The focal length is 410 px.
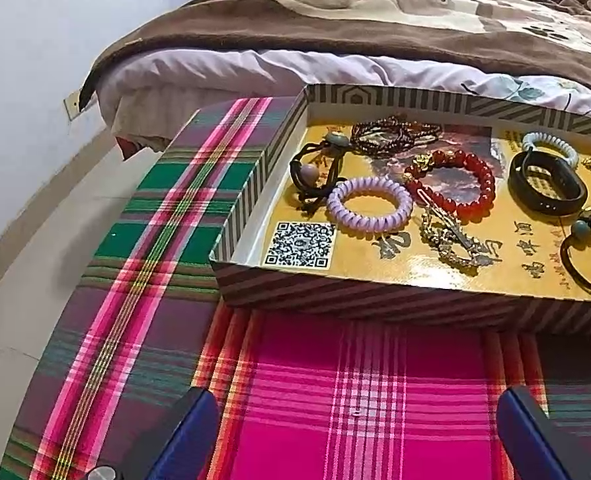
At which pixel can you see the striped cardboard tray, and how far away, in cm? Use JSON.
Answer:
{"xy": [471, 303], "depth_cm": 16.9}

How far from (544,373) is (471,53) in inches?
27.12

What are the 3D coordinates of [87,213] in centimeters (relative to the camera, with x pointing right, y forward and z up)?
(-68.8, 121.5, 9.8)

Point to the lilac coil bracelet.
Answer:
[367, 204]

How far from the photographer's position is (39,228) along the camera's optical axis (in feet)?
3.959

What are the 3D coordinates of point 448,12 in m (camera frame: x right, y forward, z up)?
(0.387, 0.932, 0.638)

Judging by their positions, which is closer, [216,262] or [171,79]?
[216,262]

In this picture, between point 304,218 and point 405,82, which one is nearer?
point 304,218

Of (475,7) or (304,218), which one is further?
(475,7)

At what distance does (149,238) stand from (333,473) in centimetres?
19.5

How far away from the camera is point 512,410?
90 millimetres

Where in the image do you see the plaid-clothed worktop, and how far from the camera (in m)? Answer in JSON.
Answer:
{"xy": [365, 412], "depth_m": 0.165}

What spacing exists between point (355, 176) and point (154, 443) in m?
0.240

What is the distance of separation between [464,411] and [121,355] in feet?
0.578

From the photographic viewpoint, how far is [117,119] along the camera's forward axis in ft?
2.444

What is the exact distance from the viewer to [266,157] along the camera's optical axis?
0.270 m

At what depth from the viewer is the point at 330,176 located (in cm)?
27.8

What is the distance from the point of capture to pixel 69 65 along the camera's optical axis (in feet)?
4.062

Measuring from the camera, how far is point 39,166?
3.946 feet

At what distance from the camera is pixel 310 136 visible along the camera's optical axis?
34.8 cm
